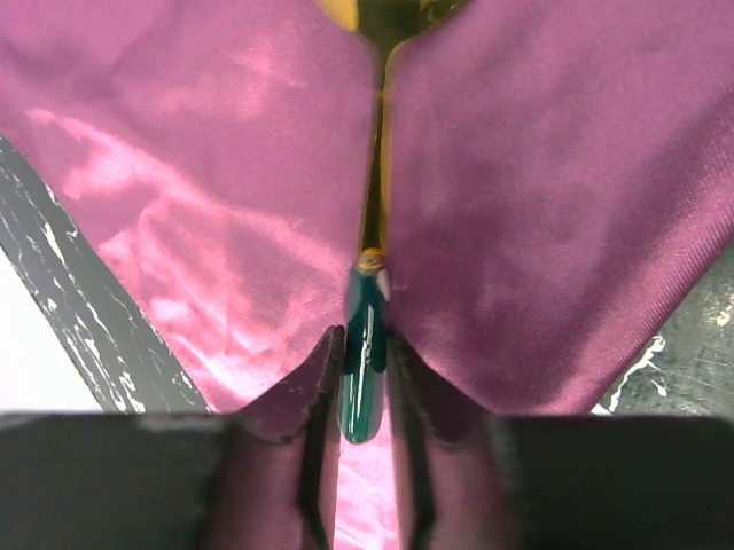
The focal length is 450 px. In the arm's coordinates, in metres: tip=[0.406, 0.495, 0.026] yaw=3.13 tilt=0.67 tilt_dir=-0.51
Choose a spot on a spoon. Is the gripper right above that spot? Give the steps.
Spoon: pixel (388, 23)
Spot straight below the gripper: (375, 329)
Offset right in the image ~ 0.007 m
Offset up in the image ~ 0.092 m
Image right, in the arm's axes = (cos(yaw), sin(yaw)) = (cos(3.13), sin(3.13)) = (-1.000, 0.012)
Image up, in the arm's axes = (-sin(yaw), cos(yaw)) = (-0.012, -1.000)
Move = offset right * image right + offset up * image up = 0.007 * (-1.000, 0.012) + 0.092 * (-0.012, -1.000) = (-0.008, -0.092) m
New position = tip + move = (0.406, 0.495) + (-0.008, -0.092) = (0.398, 0.403) m
Length of the move = sqrt((-0.008)**2 + (-0.092)**2) = 0.092 m
Lined up (within 0.02 m)? 0.092 >= 0.02, so no
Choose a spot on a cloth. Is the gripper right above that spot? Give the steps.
Cloth: pixel (197, 131)
Spot straight below the gripper: (375, 329)
Offset right in the image ~ -0.069 m
Offset up in the image ~ 0.058 m
Image right, in the arm's axes = (cos(yaw), sin(yaw)) = (cos(3.13), sin(3.13)) = (-1.000, 0.012)
Image up, in the arm's axes = (-sin(yaw), cos(yaw)) = (-0.012, -1.000)
Move = offset right * image right + offset up * image up = -0.069 * (-1.000, 0.012) + 0.058 * (-0.012, -1.000) = (0.068, -0.059) m
New position = tip + move = (0.406, 0.495) + (0.068, -0.059) = (0.474, 0.436) m
Length of the move = sqrt(0.068**2 + (-0.059)**2) = 0.090 m
Lined up (within 0.02 m)? 0.090 >= 0.02, so no
